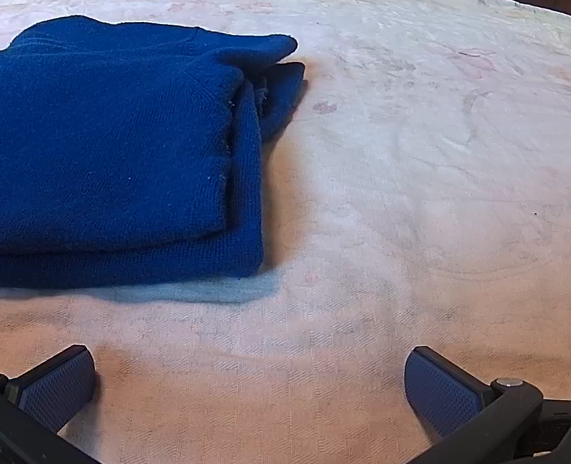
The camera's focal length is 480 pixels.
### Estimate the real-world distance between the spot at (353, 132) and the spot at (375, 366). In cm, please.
About 15.6 centimeters.

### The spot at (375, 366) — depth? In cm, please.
About 14.6 centimeters.

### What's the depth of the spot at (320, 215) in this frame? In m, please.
About 0.204 meters.

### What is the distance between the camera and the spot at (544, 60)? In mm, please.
About 430 millimeters.

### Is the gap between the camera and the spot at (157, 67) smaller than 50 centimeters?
Yes.

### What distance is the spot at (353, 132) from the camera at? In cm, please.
About 26.7 centimeters.

